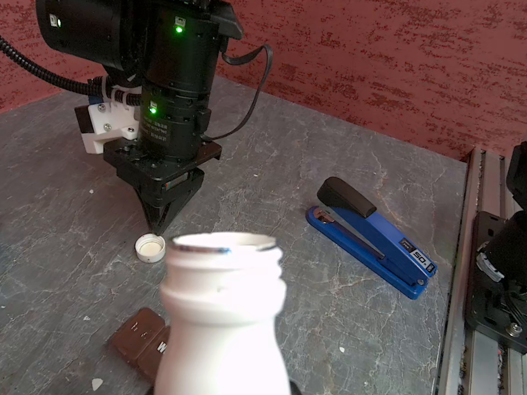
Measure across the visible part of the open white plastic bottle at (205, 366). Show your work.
Real size ≈ 2.9 cm
Opposite edges: (159, 366), (285, 366)
Apparent size = 285 - 159 = 126 px
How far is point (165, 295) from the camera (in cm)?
6.8
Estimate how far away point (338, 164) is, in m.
0.506
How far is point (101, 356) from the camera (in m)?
0.267
